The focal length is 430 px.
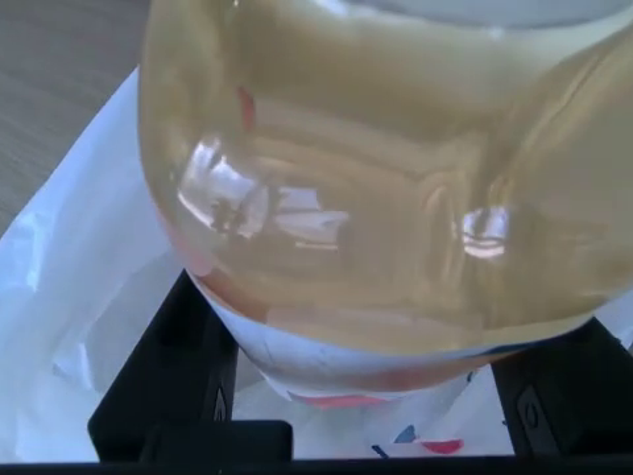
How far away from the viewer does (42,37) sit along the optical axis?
0.375 m

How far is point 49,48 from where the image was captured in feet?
1.202

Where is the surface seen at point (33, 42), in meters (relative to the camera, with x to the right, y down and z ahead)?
(-0.249, -0.171, 0.373)

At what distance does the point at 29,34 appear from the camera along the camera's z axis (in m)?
0.379

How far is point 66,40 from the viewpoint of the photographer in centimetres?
36.9

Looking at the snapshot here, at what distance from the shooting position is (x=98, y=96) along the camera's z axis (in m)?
0.330

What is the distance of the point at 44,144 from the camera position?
311 mm

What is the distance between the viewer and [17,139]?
31.6 cm

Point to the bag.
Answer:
(40, 317)

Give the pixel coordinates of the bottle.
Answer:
(423, 172)

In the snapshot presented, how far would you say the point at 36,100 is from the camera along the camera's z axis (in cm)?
33.5
